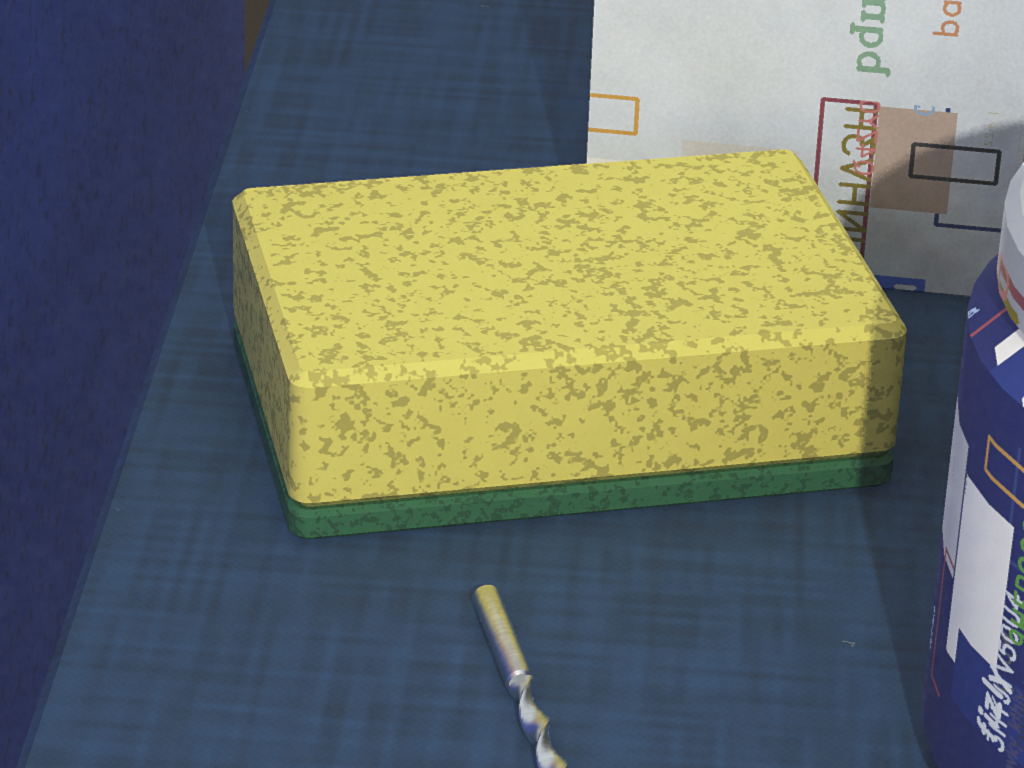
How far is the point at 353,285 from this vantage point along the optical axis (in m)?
0.604

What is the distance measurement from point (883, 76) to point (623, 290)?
3.17 inches

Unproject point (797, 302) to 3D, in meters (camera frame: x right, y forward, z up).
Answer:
(0.050, 0.604, 0.014)

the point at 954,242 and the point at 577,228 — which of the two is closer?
the point at 577,228

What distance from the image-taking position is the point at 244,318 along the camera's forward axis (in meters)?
0.631

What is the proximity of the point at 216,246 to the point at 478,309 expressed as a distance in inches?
3.96

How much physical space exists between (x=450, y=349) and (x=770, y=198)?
3.23 inches

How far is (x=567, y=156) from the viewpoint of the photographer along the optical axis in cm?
72.1

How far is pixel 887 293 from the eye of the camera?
2.216 feet

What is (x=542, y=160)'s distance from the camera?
719 millimetres

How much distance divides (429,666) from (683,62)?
0.149 m

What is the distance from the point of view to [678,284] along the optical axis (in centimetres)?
60.8

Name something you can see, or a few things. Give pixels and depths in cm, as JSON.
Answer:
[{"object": "sponge", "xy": [560, 342], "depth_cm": 59.0}]

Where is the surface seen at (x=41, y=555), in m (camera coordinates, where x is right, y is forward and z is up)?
(-0.177, 1.306, -0.065)

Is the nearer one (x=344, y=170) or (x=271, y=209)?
(x=271, y=209)

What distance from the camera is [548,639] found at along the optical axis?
57.2 centimetres

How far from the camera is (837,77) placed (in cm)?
65.4

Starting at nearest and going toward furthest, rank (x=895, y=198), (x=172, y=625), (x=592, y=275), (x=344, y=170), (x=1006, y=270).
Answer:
(x=1006, y=270), (x=172, y=625), (x=592, y=275), (x=895, y=198), (x=344, y=170)
